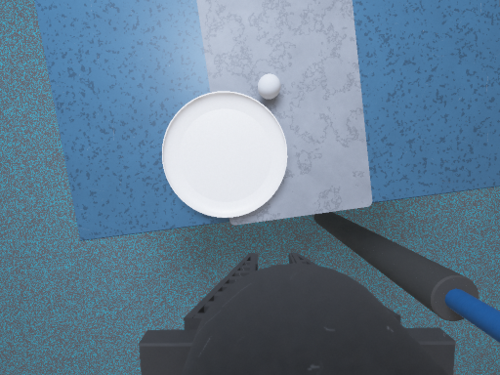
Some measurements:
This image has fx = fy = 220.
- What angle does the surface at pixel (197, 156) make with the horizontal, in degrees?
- approx. 0 deg
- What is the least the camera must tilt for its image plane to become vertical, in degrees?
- approx. 86 deg
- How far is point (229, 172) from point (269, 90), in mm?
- approx. 156 mm
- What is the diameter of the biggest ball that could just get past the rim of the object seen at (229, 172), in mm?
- approx. 220 mm
